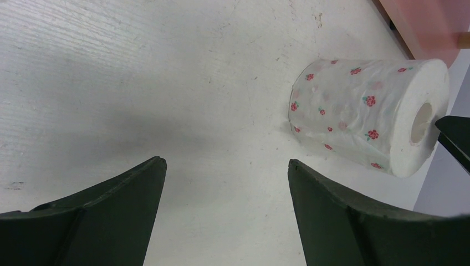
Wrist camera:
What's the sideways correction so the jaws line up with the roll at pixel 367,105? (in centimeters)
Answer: Best guess: 11.7 centimeters right.
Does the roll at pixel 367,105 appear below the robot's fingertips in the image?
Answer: No.
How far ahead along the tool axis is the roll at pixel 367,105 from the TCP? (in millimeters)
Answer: Looks like 67 millimeters.
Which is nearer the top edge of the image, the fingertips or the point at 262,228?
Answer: The fingertips are nearer the top of the image than the point at 262,228.
